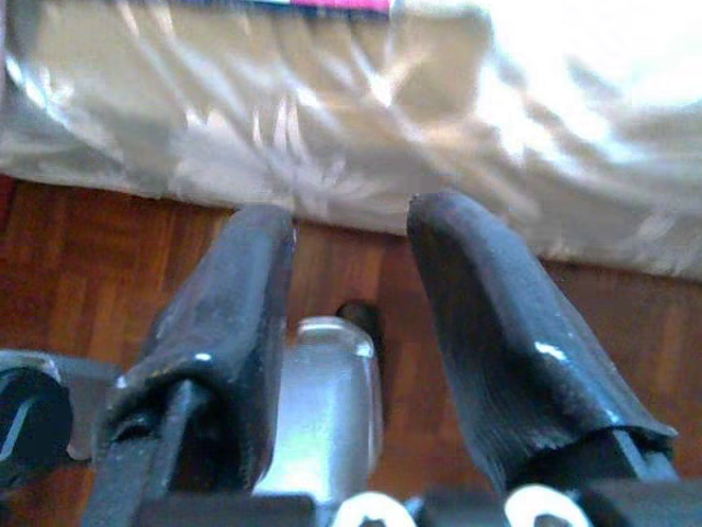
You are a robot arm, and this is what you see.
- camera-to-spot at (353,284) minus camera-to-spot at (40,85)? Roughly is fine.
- 388 mm
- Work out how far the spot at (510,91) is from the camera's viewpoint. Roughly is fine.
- 243 mm
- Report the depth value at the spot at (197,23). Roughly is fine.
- 245 mm
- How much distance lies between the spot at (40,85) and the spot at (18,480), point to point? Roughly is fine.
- 275 mm
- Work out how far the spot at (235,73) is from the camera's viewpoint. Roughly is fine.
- 258 mm
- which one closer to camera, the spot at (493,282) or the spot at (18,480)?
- The spot at (493,282)
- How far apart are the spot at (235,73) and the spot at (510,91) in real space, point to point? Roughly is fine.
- 157 mm
